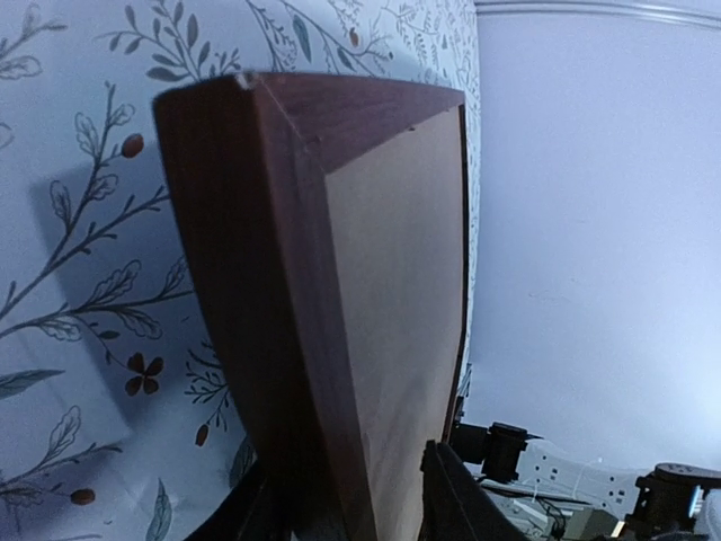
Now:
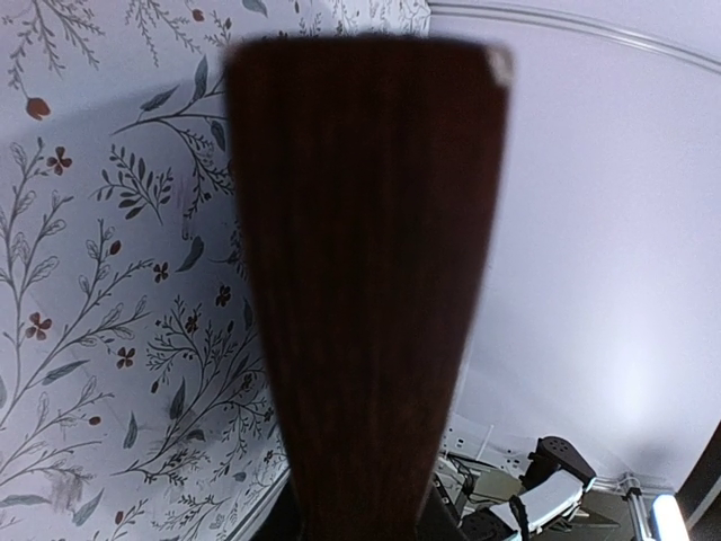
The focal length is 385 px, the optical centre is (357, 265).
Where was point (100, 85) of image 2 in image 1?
out of view
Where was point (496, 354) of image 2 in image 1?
[584, 378]
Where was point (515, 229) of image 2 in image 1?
[590, 234]
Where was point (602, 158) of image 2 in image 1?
[665, 144]
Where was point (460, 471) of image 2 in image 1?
[548, 513]
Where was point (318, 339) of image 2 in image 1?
moved
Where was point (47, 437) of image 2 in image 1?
out of view
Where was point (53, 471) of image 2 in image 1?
out of view
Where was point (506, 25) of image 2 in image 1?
[543, 21]
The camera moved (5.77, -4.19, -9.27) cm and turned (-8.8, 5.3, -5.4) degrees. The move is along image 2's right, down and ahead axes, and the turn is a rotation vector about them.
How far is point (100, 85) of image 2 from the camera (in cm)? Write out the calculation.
Same point in image 1: out of view, so can't triangulate
Estimated depth: about 13.8 cm
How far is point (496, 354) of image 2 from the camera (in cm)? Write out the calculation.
Same point in image 1: (584, 378)
Lens distortion: too large to triangulate
Estimated depth: about 82.0 cm
